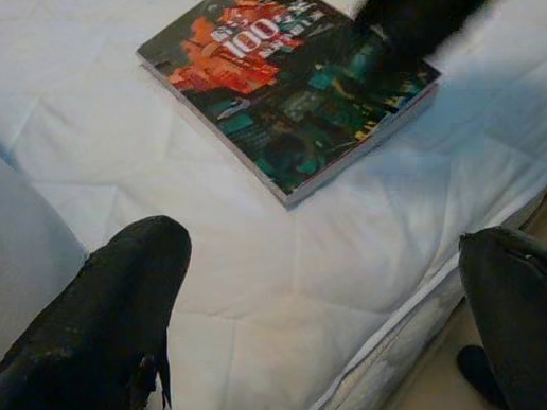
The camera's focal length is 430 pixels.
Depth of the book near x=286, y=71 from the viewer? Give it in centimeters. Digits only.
33.8
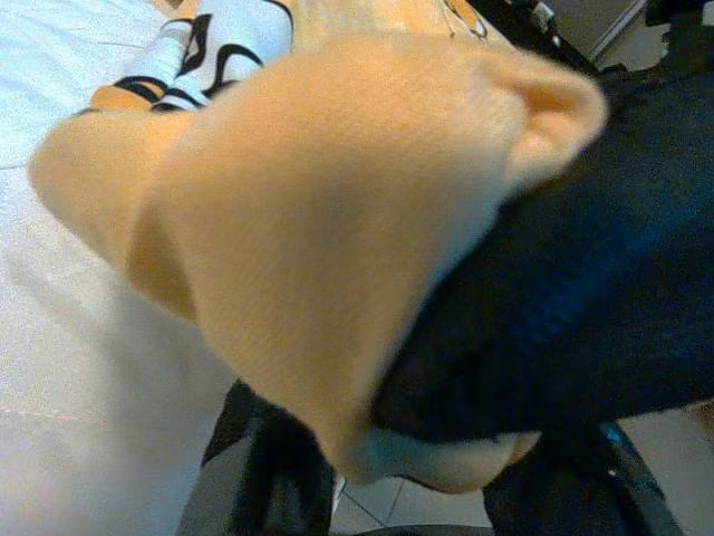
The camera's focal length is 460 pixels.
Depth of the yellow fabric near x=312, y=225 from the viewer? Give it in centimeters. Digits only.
5.0
